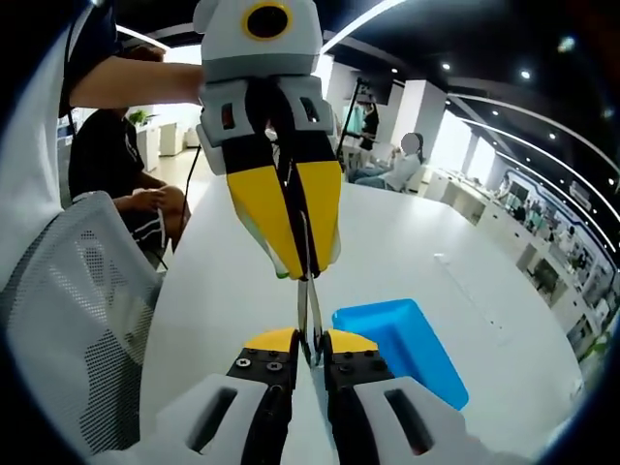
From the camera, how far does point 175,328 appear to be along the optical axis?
0.614ft

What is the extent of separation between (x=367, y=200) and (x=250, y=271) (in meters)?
0.505

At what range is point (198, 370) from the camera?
157 mm

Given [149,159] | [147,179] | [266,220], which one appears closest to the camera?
[266,220]

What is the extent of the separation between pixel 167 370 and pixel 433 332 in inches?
12.11

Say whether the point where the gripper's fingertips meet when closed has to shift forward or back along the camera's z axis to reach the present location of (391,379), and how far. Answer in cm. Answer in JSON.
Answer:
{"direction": "back", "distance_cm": 7.1}

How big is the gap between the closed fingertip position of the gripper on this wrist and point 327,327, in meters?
0.135

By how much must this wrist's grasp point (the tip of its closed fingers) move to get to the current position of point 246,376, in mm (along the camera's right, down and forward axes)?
(-28, -11, -66)

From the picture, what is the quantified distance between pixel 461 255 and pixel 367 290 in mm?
413

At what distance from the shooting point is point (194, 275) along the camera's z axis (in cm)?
26.3

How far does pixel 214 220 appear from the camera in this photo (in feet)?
1.282

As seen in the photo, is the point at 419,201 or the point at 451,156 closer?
the point at 419,201

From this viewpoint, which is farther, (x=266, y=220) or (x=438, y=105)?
(x=438, y=105)

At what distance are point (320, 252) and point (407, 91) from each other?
487.5 cm

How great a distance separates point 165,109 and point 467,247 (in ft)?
16.012

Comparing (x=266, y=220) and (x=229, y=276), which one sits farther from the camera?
(x=229, y=276)

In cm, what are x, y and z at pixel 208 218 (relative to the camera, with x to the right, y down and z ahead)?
(-21.7, -3.9, 39.2)

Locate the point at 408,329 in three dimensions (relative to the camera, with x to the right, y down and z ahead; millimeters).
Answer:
(130, 126, 236)

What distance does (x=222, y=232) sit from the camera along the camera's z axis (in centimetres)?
36.4

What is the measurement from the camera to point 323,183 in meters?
0.086

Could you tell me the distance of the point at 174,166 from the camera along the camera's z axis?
2.634 meters

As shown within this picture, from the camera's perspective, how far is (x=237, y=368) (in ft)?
0.208

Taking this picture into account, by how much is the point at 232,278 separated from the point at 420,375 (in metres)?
0.294

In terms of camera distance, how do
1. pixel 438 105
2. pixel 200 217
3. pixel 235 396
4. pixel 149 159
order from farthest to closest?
pixel 438 105 > pixel 149 159 > pixel 200 217 > pixel 235 396

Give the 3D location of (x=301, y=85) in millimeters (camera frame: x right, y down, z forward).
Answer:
(-7, -98, 106)

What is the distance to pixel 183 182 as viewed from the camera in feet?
7.078

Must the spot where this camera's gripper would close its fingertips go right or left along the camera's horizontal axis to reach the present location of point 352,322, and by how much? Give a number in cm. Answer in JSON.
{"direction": "right", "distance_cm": 4.3}
